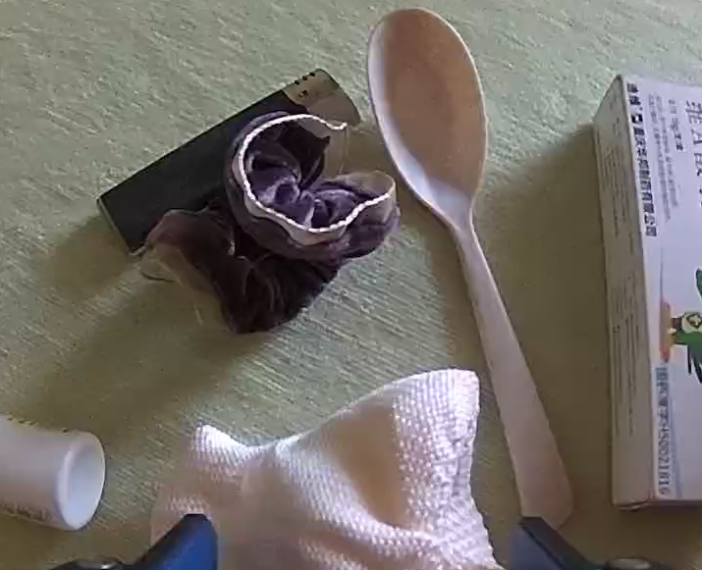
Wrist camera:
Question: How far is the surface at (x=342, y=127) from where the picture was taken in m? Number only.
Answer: 0.208

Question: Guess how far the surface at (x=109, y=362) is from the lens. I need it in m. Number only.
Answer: 0.204

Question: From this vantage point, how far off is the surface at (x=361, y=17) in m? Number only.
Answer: 0.244

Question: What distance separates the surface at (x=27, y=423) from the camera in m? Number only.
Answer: 0.198

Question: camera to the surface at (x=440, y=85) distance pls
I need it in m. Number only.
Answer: 0.210

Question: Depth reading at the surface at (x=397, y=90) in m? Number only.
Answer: 0.211

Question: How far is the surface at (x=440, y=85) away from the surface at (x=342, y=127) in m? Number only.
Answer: 0.032

